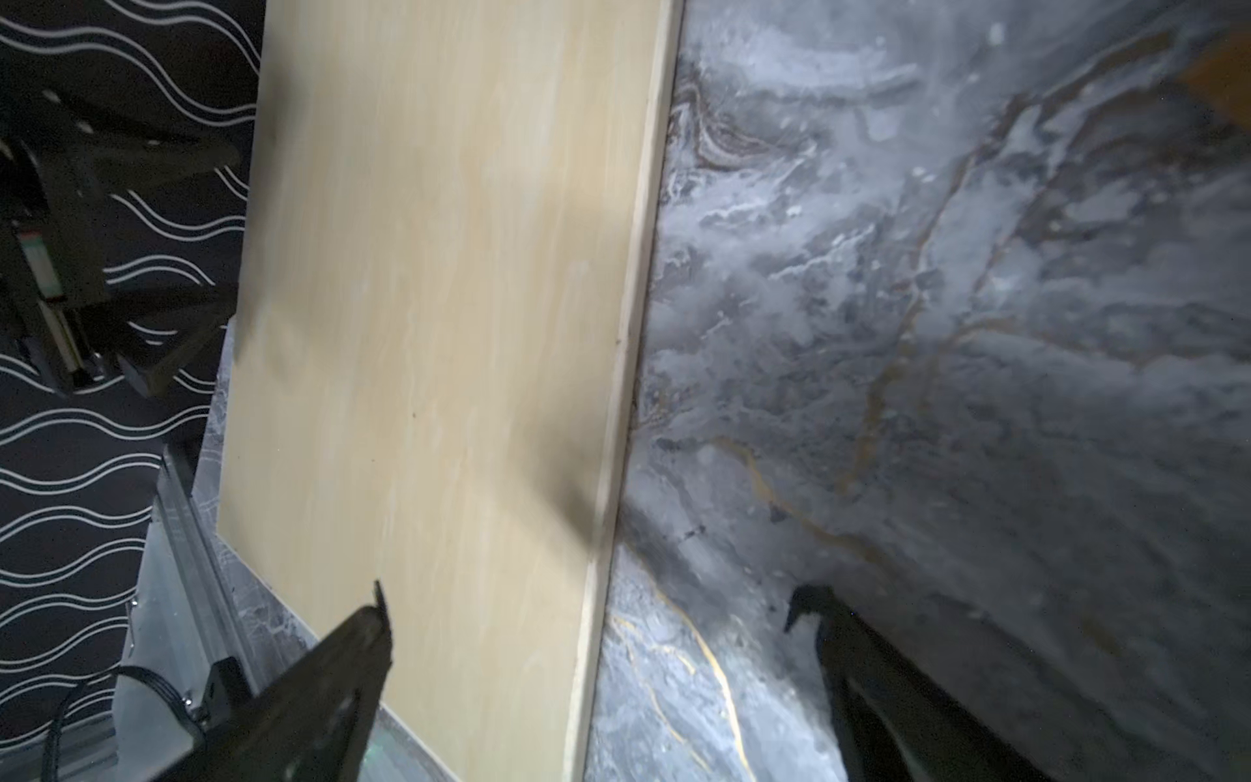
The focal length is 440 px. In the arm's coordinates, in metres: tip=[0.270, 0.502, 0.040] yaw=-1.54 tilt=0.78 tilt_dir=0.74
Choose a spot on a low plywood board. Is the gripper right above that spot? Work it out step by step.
Low plywood board: at (433, 326)
Where the gripper would land: (660, 595)
Gap right in the image ≈ -0.097 m
Gap up in the image ≈ 0.078 m
Image right, in the arm's axes = (cos(yaw), sin(yaw)) = (cos(-1.54), sin(-1.54)) = (0.031, -1.000)
Image up, in the arm's axes = (-sin(yaw), cos(yaw)) = (1.000, 0.031)
Move = gap right × image right + gap up × image up = -0.097 × (0.031, -1.000) + 0.078 × (1.000, 0.031) = (0.075, 0.099) m
New position = tip + move = (0.270, 0.502) + (0.075, 0.099) = (0.345, 0.601) m
Distance to move = √(0.075² + 0.099²) = 0.124 m
Lined up (within 0.02 m)? 0.124 ≥ 0.02, so no
